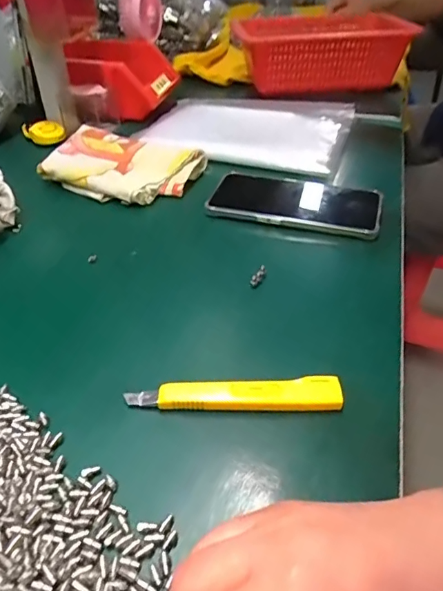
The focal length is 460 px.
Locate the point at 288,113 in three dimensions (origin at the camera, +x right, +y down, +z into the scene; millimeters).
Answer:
(88, -239, 608)

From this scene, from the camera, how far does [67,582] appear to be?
21.6 cm

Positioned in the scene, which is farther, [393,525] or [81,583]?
[81,583]

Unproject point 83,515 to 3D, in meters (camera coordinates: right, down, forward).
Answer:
(-0.072, 0.114, 0.240)

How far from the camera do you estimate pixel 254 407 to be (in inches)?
11.23

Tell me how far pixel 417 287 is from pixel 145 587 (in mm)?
1021

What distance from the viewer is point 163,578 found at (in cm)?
21.7

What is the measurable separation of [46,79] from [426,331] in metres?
1.003

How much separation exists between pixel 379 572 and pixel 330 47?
28.50 inches

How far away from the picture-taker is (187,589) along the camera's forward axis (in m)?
0.182

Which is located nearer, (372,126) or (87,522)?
(87,522)

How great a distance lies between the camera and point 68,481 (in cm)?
25.5

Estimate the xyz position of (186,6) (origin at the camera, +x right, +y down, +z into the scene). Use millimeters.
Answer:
(-65, -535, 857)

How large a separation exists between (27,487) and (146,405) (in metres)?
0.079

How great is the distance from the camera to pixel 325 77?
73.7 cm

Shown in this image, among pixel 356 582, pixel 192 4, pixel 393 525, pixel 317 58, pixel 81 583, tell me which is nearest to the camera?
pixel 356 582

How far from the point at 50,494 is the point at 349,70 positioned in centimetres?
72.6

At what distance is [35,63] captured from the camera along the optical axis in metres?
0.585

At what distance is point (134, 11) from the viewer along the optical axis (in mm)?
680

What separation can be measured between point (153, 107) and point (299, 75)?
0.245 metres

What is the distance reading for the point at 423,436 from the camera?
131.0cm

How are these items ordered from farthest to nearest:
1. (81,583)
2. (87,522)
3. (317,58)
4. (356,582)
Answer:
(317,58), (87,522), (81,583), (356,582)

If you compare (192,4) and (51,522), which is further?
(192,4)
